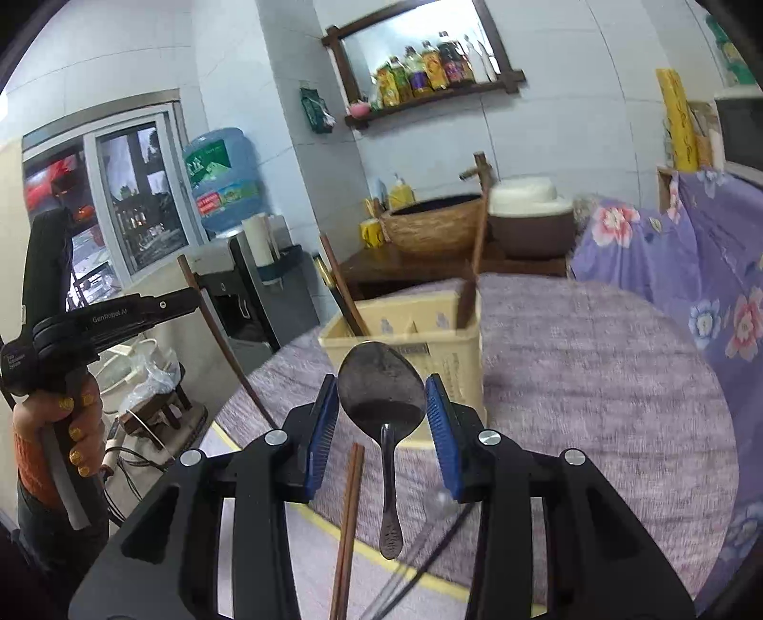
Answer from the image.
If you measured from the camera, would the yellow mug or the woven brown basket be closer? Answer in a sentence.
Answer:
The yellow mug and the woven brown basket differ in depth, and the closer of them is the woven brown basket.
